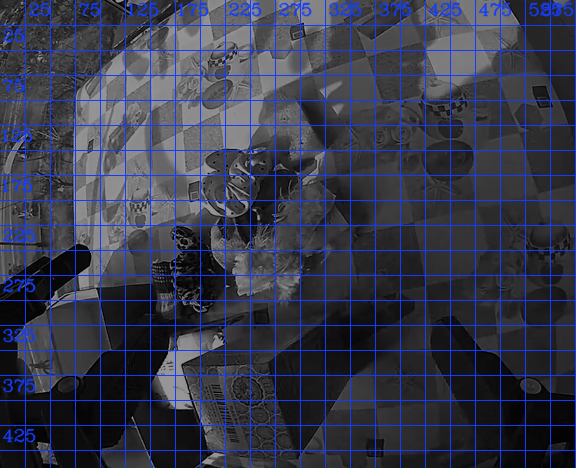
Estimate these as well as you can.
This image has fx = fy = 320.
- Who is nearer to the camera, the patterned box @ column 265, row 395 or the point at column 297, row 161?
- The patterned box @ column 265, row 395
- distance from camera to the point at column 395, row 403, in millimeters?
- 286 mm
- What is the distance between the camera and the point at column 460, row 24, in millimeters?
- 261 mm
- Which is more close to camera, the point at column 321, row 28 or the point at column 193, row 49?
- The point at column 321, row 28
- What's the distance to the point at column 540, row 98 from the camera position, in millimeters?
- 228 mm
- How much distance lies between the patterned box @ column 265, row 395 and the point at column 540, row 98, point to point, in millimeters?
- 368 mm
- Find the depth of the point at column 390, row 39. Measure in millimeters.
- 298 mm
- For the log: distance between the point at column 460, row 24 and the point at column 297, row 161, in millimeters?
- 252 mm
